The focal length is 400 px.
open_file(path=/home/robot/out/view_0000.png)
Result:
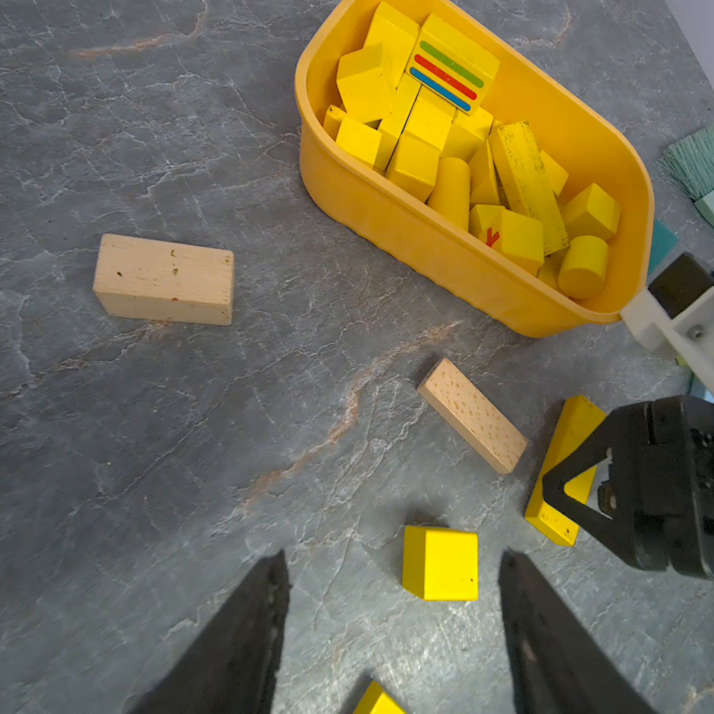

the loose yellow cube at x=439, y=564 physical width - 4.0 centimeters.
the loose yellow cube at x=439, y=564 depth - 20.1 centimeters.
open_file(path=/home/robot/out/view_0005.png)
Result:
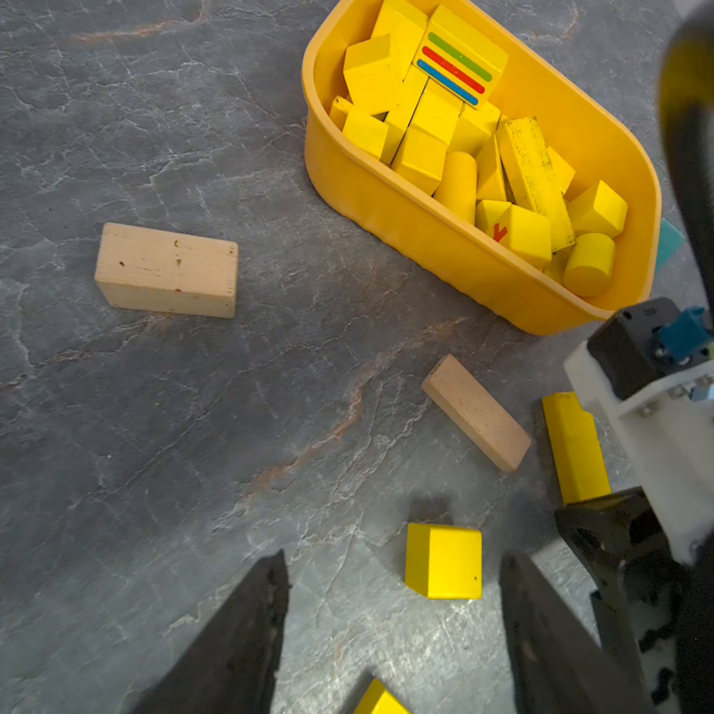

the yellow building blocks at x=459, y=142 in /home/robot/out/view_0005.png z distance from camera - 29.5 centimeters.
